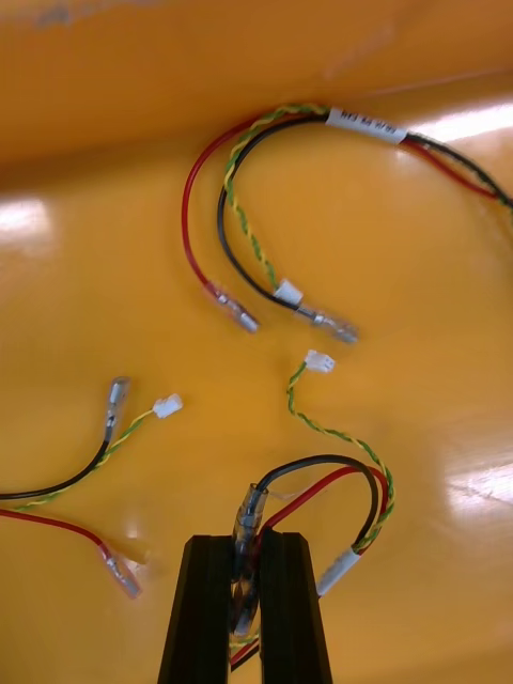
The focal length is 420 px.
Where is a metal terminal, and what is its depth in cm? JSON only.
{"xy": [234, 310], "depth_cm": 13.2}
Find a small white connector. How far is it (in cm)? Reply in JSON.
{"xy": [315, 361], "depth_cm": 14.2}
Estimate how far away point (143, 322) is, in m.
0.137
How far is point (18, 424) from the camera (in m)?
0.143
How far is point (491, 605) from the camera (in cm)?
17.3
